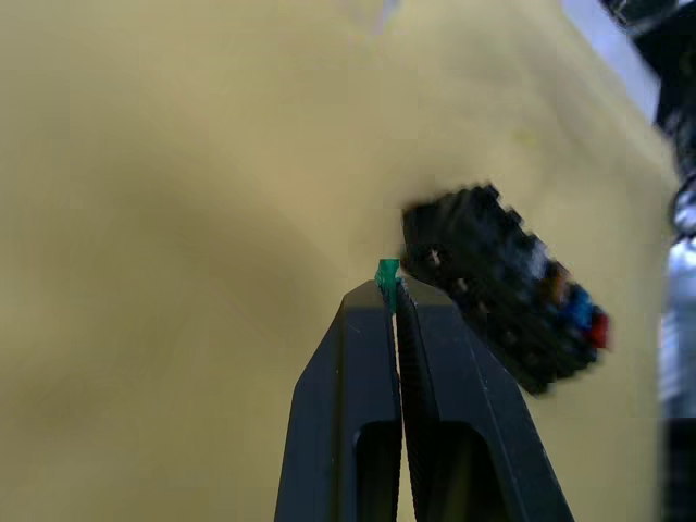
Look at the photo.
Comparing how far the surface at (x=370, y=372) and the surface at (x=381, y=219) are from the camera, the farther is the surface at (x=381, y=219).
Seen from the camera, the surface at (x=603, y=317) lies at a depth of 18.7 cm.
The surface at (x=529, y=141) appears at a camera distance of 28.2 cm.
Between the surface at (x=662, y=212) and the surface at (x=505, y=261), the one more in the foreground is the surface at (x=505, y=261).
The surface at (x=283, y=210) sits 15.5 cm from the camera.
